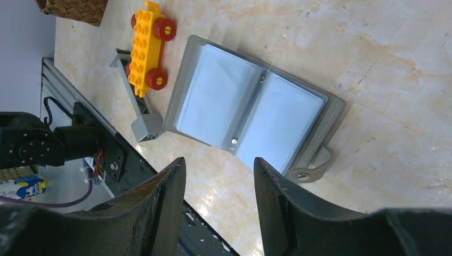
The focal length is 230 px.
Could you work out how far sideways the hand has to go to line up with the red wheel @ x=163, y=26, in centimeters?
7.1 to the left
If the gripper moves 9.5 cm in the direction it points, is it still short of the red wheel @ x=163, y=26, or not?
Yes.
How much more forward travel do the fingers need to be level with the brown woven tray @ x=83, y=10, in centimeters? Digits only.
28.4
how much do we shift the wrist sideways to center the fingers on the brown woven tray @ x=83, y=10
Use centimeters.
21.3 to the left
